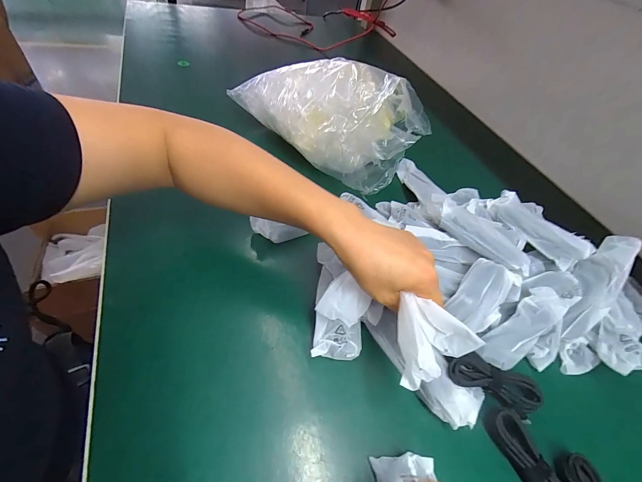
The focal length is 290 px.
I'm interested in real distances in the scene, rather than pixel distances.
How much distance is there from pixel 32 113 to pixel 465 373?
42.2 centimetres

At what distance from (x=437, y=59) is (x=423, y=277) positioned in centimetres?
106.3

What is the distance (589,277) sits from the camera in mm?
370

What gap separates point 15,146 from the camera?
0.652 feet

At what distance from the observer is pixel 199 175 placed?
27.6 cm

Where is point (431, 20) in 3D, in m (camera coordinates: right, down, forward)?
(0.330, -0.657, 0.868)

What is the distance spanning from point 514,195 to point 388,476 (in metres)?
0.395

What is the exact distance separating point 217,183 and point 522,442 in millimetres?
379

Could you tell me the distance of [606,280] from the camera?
35.6 centimetres

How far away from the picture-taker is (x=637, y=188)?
1.014 meters

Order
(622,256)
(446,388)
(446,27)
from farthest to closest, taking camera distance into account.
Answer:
(446,27) → (622,256) → (446,388)

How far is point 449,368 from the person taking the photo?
0.296 m

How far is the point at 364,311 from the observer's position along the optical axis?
0.316 m

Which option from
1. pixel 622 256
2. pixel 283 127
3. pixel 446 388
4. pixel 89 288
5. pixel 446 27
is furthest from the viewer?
pixel 446 27

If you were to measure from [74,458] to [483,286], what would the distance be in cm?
41.6

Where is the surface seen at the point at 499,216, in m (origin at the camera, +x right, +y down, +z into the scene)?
(0.262, -0.036, 0.427)

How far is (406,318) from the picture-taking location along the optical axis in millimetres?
254

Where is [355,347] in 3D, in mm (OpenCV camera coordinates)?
(36, 110, 299)

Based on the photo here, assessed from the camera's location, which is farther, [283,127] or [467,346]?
[283,127]

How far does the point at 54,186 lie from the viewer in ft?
0.696

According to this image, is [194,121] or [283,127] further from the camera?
[283,127]

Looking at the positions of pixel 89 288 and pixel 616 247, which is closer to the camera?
pixel 616 247

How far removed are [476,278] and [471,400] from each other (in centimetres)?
12.7
